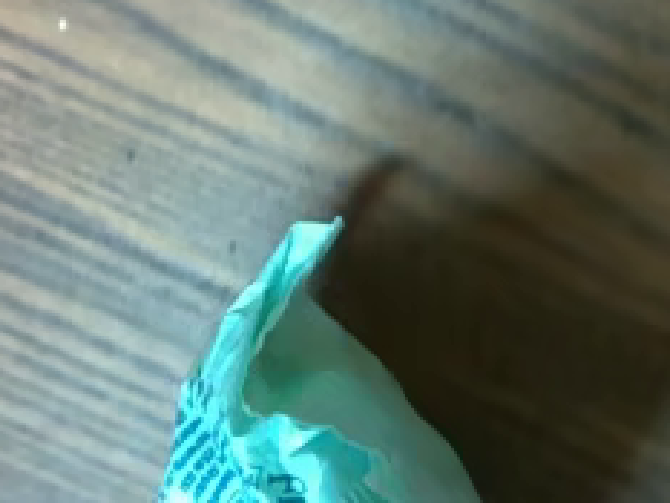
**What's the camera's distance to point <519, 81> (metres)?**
Close to 0.107 metres.

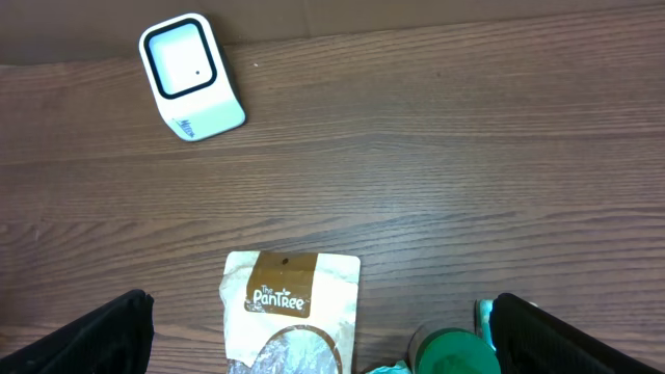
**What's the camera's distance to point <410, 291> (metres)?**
Close to 0.352 metres.

